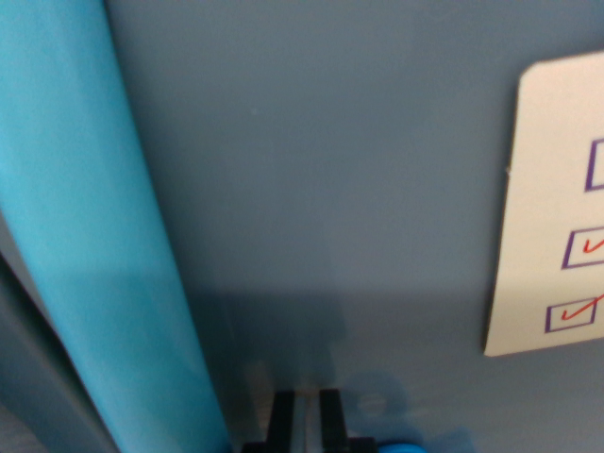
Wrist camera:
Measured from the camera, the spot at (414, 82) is 10.7 centimeters away.
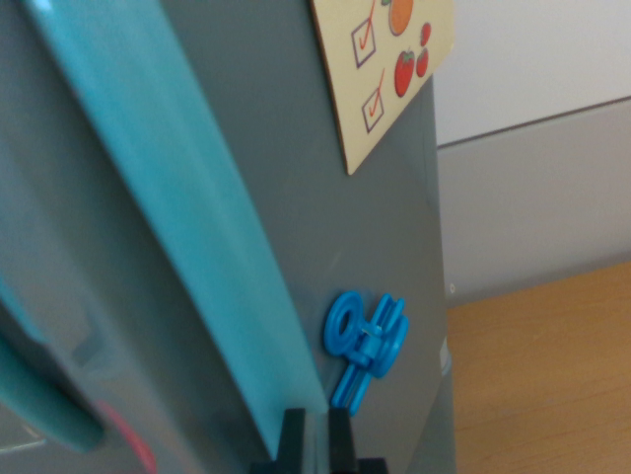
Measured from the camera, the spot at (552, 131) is 48.6 centimeters away.
